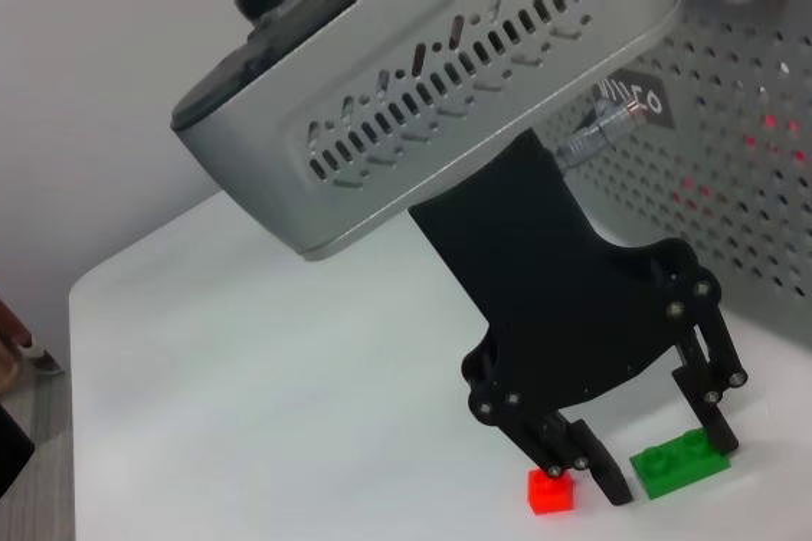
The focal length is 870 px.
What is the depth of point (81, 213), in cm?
75.4
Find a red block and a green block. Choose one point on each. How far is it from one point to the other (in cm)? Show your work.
Red block: pixel (553, 489), depth: about 33.6 cm
Green block: pixel (677, 461), depth: about 32.3 cm
Difference across the image: about 4.4 cm
Depth difference = 33.6 - 32.3 = 1.3 cm
Distance = sqrt(difference across the image^2 + depth difference^2) = sqrt(4.4^2 + 1.3^2) = 4.6 cm
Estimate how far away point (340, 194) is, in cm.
21.7
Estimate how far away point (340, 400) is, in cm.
45.4
